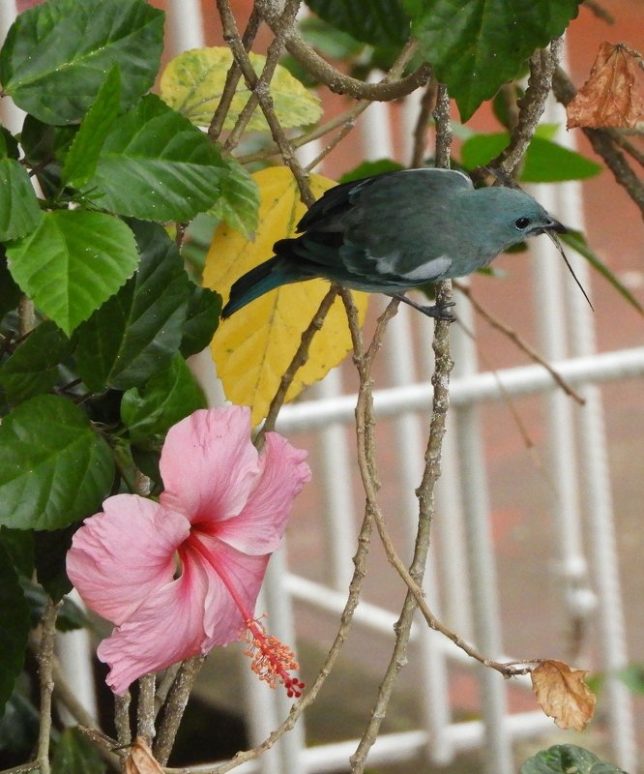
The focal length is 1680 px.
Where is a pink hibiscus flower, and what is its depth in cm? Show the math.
Pixel: (190, 550)
Opposite edges: (119, 693), (248, 410)
Size in pixels = sqrt((248 - 119)^2 + (693 - 410)^2) = 311 px
Physical size: about 12.7 cm
Distance = focal length * physical size / size in pixels = 1680 * 12.7 / 311 = 68.6 cm
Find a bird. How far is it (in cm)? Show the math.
Pixel: (398, 237)
Opposite edges: (233, 283), (541, 205)
Size in pixels = sqrt((541 - 233)^2 + (283 - 205)^2) = 318 px
Physical size: about 14.3 cm
Distance = focal length * physical size / size in pixels = 1680 * 14.3 / 318 = 75.5 cm
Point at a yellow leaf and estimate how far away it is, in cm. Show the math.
Pixel: (275, 311)
Opposite edges: (259, 421), (273, 169)
Size in pixels = sqrt((273 - 259)^2 + (421 - 169)^2) = 252 px
Physical size: about 13.0 cm
Distance = focal length * physical size / size in pixels = 1680 * 13.0 / 252 = 86.7 cm
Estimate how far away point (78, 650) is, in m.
1.21
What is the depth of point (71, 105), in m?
0.70
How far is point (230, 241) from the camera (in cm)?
86.2
